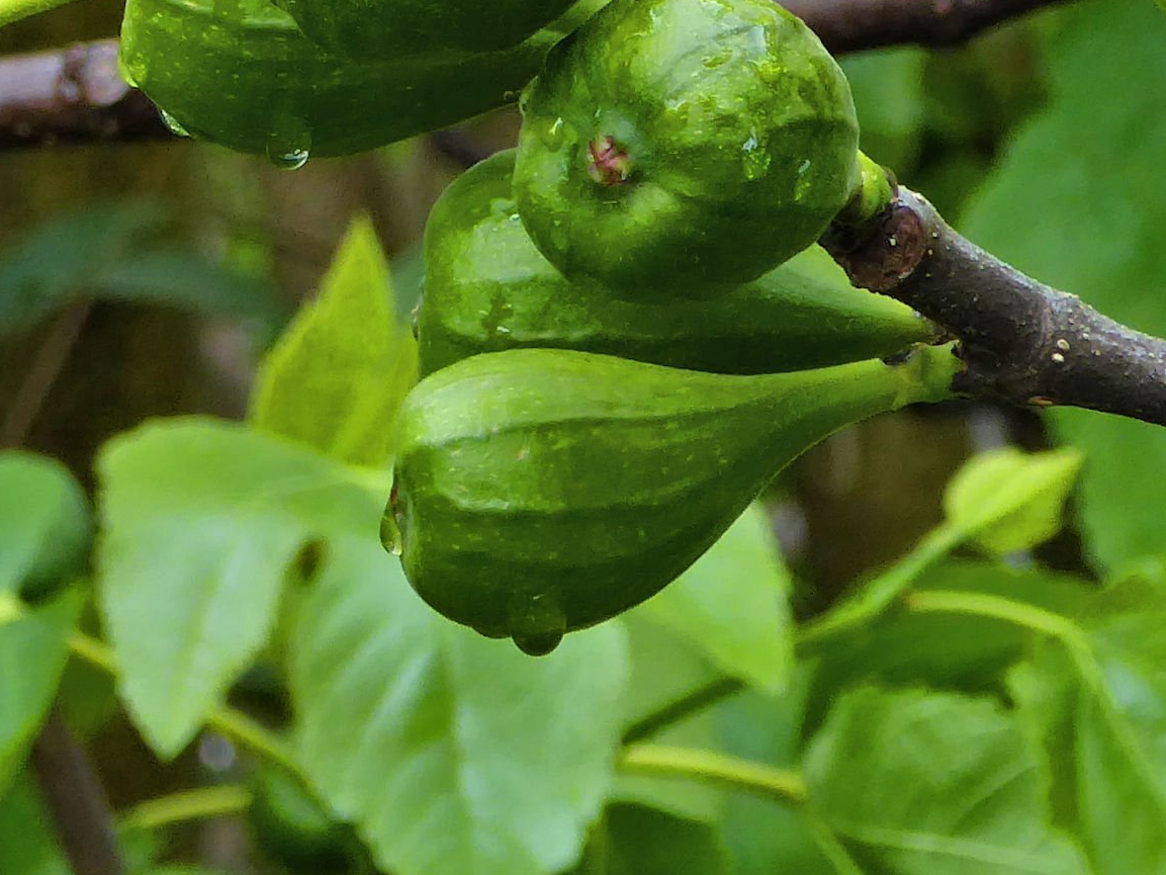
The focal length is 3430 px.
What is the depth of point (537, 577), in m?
0.312
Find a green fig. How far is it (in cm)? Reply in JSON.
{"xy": [600, 476], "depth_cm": 30.9}
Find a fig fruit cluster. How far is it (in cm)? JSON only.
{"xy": [610, 183], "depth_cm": 29.4}
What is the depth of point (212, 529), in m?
0.517
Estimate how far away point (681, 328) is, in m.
0.319
